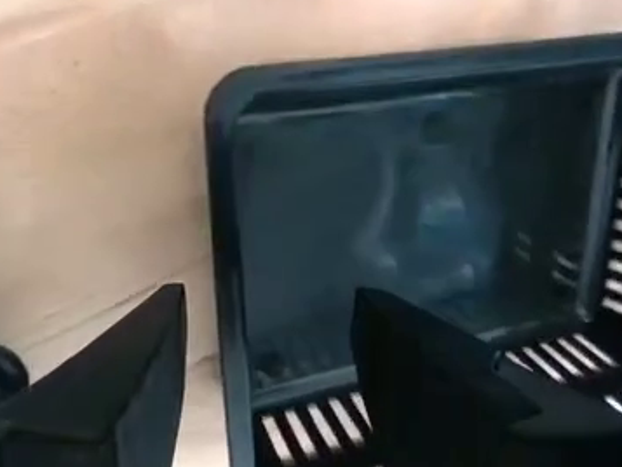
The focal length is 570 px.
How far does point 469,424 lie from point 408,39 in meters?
0.122

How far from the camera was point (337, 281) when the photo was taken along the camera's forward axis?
177 millimetres

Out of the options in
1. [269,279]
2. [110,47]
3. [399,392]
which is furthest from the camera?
[269,279]

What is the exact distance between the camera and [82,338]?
0.497 ft

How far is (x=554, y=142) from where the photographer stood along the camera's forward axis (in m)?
0.193

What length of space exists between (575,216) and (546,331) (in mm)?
42

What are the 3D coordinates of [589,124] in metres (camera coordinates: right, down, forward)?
(0.089, -0.036, 0.197)

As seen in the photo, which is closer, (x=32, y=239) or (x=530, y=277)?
(x=32, y=239)

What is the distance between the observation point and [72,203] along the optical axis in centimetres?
13.8

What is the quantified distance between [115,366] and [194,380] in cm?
10.5

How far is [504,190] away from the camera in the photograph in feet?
0.631

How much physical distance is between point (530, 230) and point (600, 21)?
6.8 cm

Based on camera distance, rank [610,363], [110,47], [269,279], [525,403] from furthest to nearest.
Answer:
[610,363] → [269,279] → [110,47] → [525,403]

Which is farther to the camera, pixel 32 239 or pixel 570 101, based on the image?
pixel 570 101

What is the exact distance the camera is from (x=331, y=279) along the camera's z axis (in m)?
0.176

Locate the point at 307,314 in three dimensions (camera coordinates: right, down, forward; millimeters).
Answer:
(-2, 25, 175)

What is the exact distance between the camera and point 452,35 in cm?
16.8

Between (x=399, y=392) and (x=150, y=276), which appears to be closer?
(x=399, y=392)

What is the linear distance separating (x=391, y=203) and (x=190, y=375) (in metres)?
0.080

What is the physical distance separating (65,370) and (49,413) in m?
0.011

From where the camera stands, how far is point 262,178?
15.5 cm

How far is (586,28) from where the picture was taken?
0.599 ft

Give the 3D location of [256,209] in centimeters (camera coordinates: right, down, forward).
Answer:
(-1.6, -0.7, 15.7)
